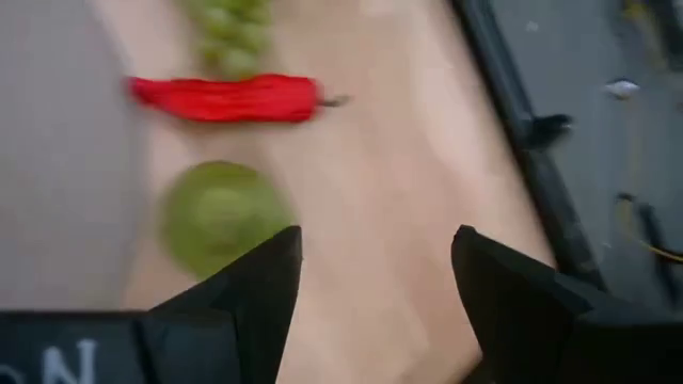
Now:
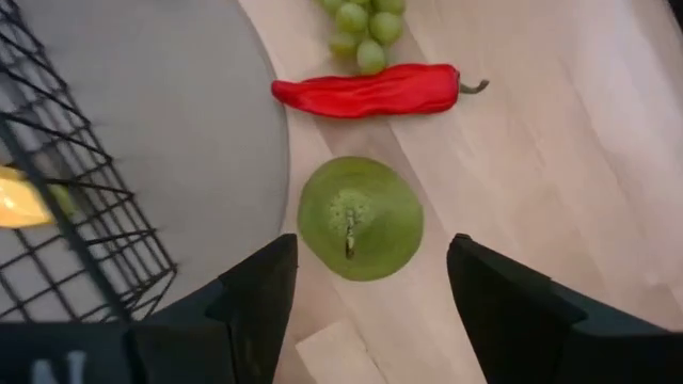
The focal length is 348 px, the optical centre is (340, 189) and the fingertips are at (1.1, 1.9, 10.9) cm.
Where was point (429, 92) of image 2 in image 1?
[294, 102]
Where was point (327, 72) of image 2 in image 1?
[193, 74]
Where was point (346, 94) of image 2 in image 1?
[213, 98]
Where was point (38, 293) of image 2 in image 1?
out of view
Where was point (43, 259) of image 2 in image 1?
out of view
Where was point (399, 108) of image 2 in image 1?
[267, 115]
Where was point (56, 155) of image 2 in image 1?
out of view
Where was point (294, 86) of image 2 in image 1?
[156, 86]
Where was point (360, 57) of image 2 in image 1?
[227, 62]
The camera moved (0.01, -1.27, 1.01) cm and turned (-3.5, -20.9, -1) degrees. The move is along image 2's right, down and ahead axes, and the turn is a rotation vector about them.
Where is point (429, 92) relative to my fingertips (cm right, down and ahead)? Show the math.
In image 1: (294, 102)
Lens distortion: small
Without the rotation = (294, 102) rotated by (3.5, 20.9, 1) degrees = (425, 77)
Disparity in y = 77 − 92 = -15 px
Pixels from centre = 77 − 189 = -112 px
Depth = (focal length × move down − pixels from centre × move ahead) / disparity = (348 × (-1.27) − (-112) × 1.01) / (-15) = (-441.96 − (-113.12)) / (-15) = -328.84 / (-15) = 21.9 cm
Right of the camera = (x − centre x) × depth / focal length = (429 − 340) × 21.9 / 348 = 5.6 cm
Down from the camera = (y − centre y) × depth / focal length = (92 − 189) × 21.9 / 348 = -6.1 cm
From the fingertips = (right, down, depth) − fingertips = (5.6, -6.1, 21.9) − (1.1, 1.9, 10.9) = (4.5, -8.0, 11.0) cm
Would closing now pinch that exact spot? no
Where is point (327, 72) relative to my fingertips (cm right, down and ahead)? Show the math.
In image 1: (193, 74)
Lens distortion: small
Without the rotation = (193, 74) rotated by (3.5, 20.9, 1) degrees = (328, 59)
Disparity in y = 59 − 72 = -13 px
Pixels from centre = 59 − 189 = -130 px
Depth = (focal length × move down − pixels from centre × move ahead) / disparity = (348 × (-1.27) − (-130) × 1.01) / (-13) = (-441.96 − (-131.3)) / (-13) = -310.66 / (-13) = 23.9 cm
Right of the camera = (x − centre x) × depth / focal length = (327 − 340) × 23.9 / 348 = -0.9 cm
Down from the camera = (y − centre y) × depth / focal length = (72 − 189) × 23.9 / 348 = -8.0 cm
From the fingertips = (right, down, depth) − fingertips = (-0.9, -8.0, 23.9) − (1.1, 1.9, 10.9) = (-2.0, -9.9, 13.0) cm
Would closing now pinch that exact spot? no
